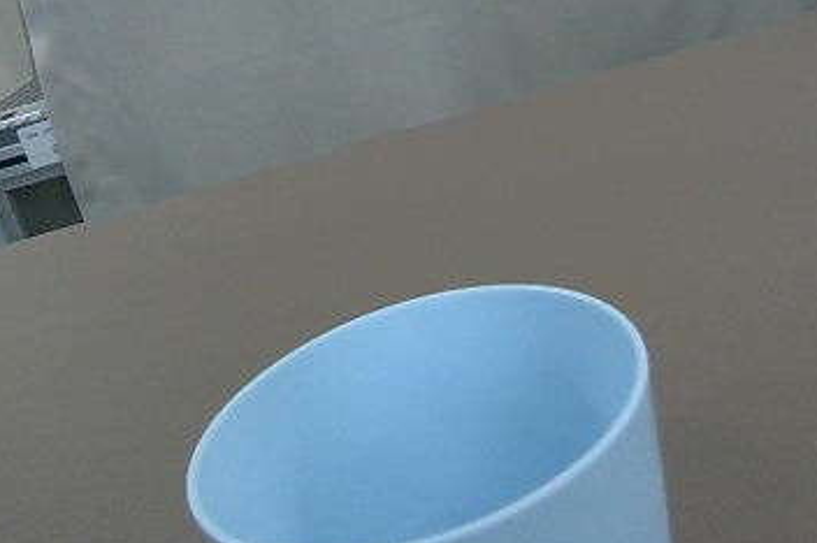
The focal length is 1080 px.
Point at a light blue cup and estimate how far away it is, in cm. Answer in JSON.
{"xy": [432, 488], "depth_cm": 21.2}
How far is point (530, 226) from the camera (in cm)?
45.2
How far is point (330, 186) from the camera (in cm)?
58.1
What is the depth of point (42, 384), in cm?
44.2
